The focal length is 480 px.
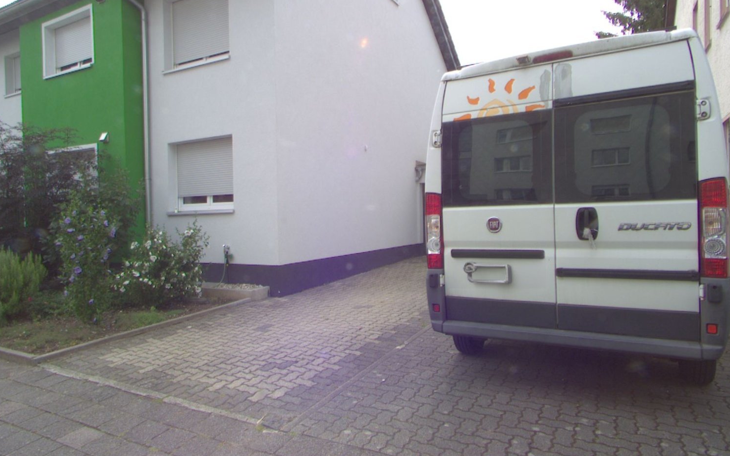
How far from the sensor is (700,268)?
10.6 ft

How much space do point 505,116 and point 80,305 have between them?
229 inches

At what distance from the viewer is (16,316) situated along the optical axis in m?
6.46

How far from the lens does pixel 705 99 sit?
126 inches

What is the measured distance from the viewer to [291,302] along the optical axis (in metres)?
7.51

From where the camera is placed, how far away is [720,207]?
3177 millimetres

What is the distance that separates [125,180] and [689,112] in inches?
281

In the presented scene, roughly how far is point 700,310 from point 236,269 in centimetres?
673

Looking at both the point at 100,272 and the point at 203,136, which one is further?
the point at 203,136

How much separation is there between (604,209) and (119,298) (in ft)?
22.5

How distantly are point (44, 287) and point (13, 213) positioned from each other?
137cm

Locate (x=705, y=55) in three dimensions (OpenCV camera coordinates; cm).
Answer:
(217, -107, 323)

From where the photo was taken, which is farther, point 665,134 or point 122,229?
point 122,229

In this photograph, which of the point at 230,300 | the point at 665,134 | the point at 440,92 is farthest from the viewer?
the point at 230,300

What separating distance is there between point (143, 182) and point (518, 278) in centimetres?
628

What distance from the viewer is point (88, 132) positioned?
9377 millimetres

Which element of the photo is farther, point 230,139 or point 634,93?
point 230,139

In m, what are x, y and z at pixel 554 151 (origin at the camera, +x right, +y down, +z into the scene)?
(1.34, -0.52, 3.54)

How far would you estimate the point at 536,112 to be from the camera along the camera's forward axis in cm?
366

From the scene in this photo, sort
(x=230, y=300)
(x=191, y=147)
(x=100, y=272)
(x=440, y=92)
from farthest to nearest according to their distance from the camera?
1. (x=191, y=147)
2. (x=230, y=300)
3. (x=100, y=272)
4. (x=440, y=92)

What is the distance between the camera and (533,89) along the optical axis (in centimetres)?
371

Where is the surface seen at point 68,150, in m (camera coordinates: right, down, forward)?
(-5.48, -1.37, 8.54)

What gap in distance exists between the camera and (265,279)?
8.05 meters
